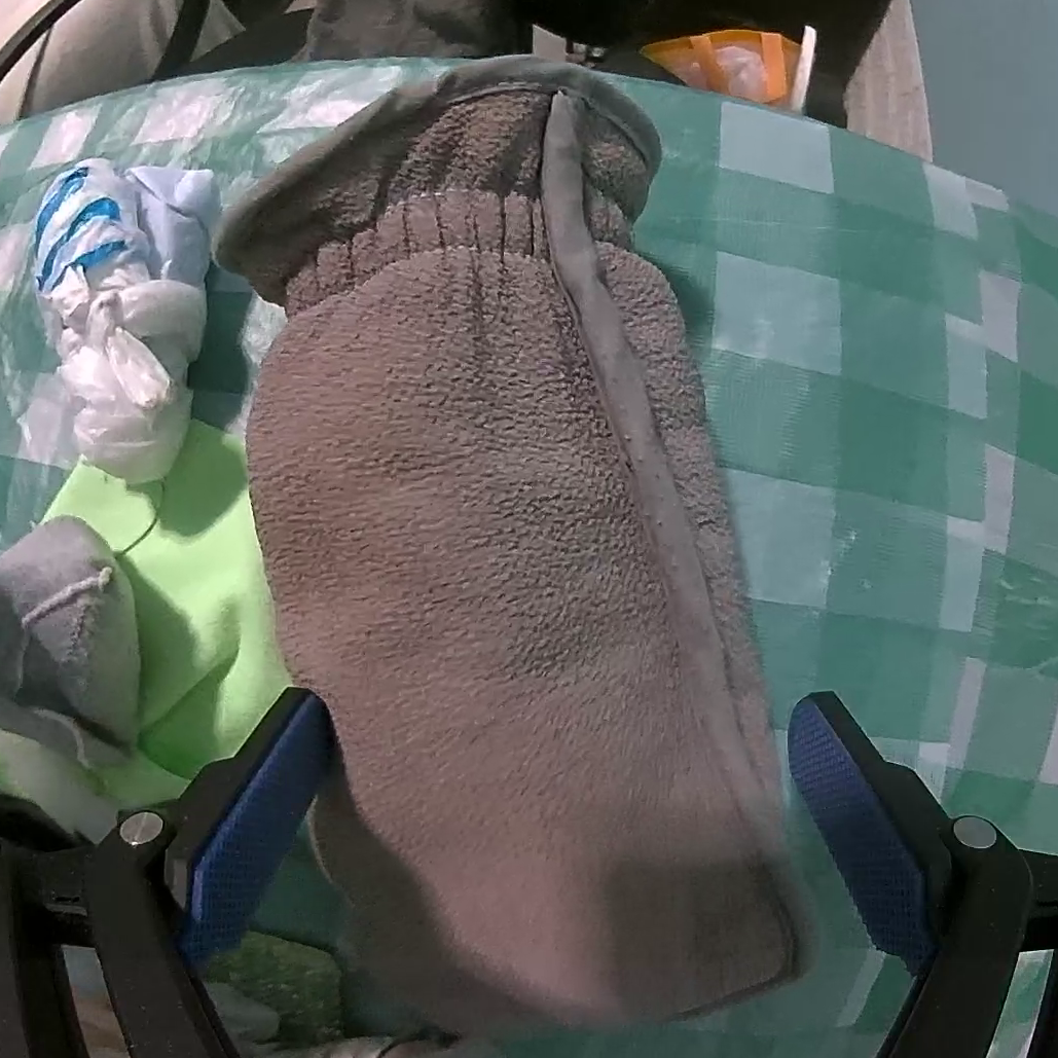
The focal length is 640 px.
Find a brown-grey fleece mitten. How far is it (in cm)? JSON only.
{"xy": [493, 521], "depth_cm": 9.8}
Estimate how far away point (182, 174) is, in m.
0.133
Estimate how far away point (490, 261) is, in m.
0.098
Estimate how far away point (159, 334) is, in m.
0.126
